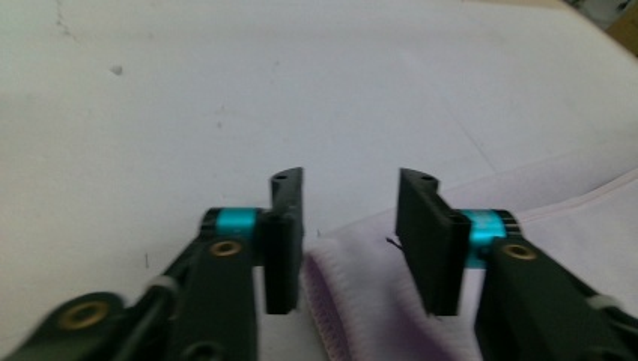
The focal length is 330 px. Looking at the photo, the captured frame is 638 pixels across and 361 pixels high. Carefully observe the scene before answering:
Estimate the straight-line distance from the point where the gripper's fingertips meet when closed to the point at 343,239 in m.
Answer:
0.02

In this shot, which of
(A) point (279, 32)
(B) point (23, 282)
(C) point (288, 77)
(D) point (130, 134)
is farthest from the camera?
(A) point (279, 32)

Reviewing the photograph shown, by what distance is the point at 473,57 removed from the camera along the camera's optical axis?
10.55 inches

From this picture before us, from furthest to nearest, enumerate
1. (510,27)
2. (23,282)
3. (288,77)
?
(510,27) > (288,77) > (23,282)

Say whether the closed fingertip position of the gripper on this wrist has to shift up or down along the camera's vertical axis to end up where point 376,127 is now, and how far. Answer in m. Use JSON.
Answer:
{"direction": "up", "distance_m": 0.038}

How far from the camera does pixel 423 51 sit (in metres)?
0.25

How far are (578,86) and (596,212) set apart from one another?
156mm

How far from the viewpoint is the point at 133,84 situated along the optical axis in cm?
15.8

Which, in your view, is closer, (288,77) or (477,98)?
(288,77)

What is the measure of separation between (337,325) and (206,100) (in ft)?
0.41

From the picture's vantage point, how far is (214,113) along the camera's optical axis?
161mm

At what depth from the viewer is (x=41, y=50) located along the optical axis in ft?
0.51

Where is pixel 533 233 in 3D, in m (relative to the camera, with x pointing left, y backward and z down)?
(-0.114, -0.172, 0.028)

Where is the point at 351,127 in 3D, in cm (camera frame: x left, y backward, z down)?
(-1.8, -18.1, -3.0)

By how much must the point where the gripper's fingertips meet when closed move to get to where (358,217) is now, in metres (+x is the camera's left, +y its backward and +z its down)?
(-0.008, -0.034, 0.009)

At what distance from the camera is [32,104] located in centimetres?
13.7

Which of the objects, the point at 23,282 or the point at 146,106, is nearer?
the point at 23,282

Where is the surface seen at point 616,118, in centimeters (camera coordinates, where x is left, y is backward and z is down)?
(-25.3, -27.6, -5.3)

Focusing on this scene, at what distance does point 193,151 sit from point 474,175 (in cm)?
15.1

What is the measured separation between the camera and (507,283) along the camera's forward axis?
0.203 feet

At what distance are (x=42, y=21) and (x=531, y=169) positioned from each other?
0.940ft

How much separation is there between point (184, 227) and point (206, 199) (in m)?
0.01

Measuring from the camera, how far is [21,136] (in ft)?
0.42

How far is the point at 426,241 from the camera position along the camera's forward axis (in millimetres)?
85

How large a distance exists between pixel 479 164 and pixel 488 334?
0.466ft

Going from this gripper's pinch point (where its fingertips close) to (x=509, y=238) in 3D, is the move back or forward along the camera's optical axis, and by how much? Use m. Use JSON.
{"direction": "back", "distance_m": 0.038}
